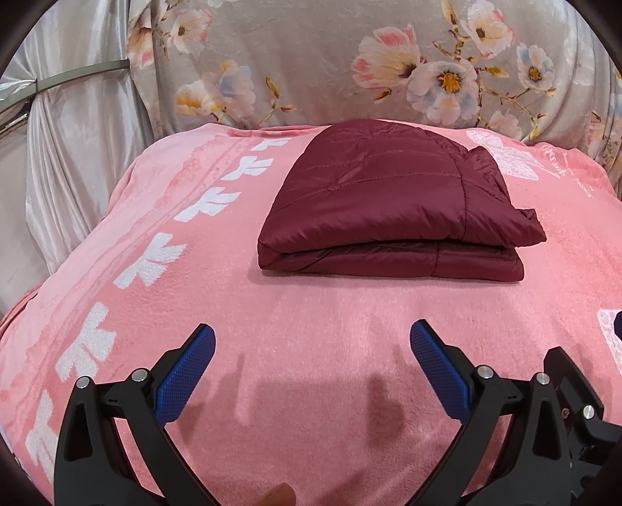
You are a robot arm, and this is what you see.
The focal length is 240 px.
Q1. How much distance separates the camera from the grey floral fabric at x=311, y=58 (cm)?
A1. From the viewpoint of this photo, the grey floral fabric at x=311, y=58 is 43.7 cm away.

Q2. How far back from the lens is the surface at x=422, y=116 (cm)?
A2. The camera sees the surface at x=422, y=116 at a depth of 52.2 cm.

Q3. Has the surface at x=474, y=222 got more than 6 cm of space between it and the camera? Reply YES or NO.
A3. YES

